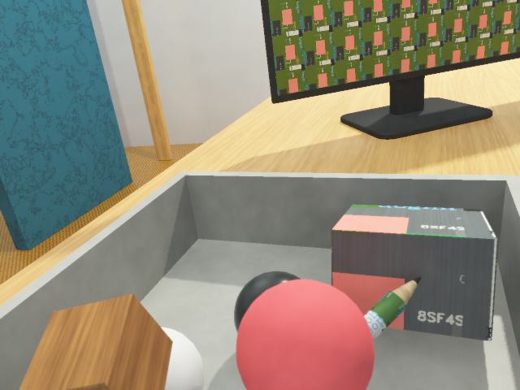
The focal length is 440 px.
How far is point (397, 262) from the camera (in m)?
0.27
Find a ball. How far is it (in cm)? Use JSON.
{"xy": [305, 340], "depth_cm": 18.4}
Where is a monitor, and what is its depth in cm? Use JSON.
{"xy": [387, 53], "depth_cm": 72.2}
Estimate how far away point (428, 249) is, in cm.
25.9
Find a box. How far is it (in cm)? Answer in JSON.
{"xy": [425, 252], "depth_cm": 26.0}
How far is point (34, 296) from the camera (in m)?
0.27
